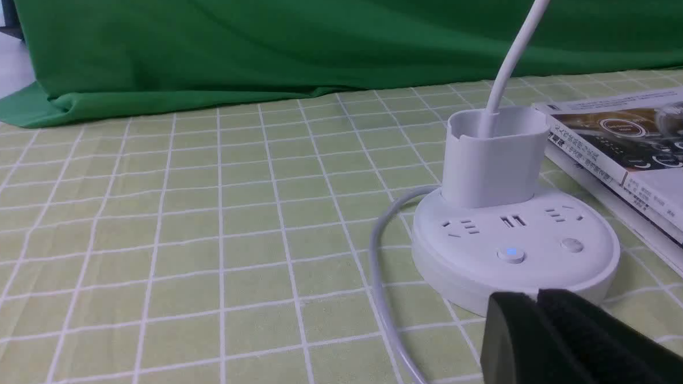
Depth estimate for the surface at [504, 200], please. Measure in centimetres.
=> The surface at [504, 200] is at a depth of 37.2 cm.
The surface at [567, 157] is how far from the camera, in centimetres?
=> The estimated depth of the surface at [567, 157] from the camera is 45.3 cm.
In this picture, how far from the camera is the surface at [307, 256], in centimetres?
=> The surface at [307, 256] lies at roughly 37.5 cm from the camera.
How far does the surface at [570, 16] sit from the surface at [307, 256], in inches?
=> The Euclidean distance from the surface at [307, 256] to the surface at [570, 16] measures 18.9 in.
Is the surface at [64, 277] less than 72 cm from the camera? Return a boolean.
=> True
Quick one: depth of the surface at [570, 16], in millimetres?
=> The surface at [570, 16] is at a depth of 642 mm.
